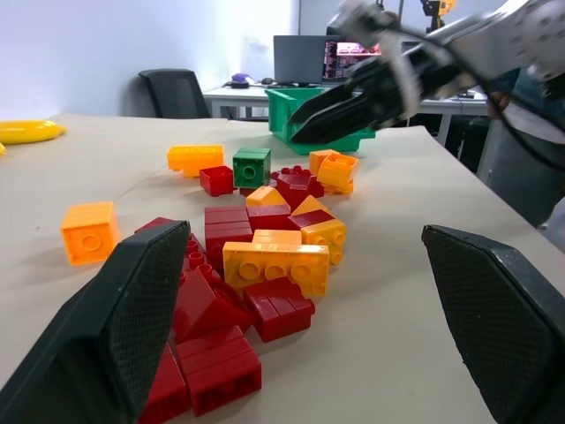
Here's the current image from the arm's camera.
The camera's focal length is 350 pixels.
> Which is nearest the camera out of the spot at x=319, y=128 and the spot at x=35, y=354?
the spot at x=35, y=354
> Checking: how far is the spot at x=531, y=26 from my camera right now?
27.2 cm
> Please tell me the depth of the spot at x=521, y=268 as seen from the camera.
7.0 cm
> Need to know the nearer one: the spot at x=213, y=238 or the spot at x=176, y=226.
the spot at x=176, y=226
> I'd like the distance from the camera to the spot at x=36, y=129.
55.3 cm
